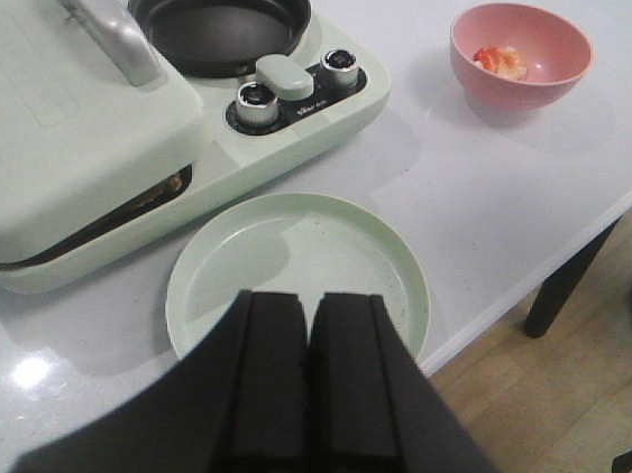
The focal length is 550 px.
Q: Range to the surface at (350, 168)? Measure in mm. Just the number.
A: 495
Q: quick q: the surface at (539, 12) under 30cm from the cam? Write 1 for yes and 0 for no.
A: 0
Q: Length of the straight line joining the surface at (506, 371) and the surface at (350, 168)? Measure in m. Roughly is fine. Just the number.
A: 0.89
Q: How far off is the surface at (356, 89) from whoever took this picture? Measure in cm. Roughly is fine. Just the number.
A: 47
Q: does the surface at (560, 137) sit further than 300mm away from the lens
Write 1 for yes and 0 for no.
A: 1
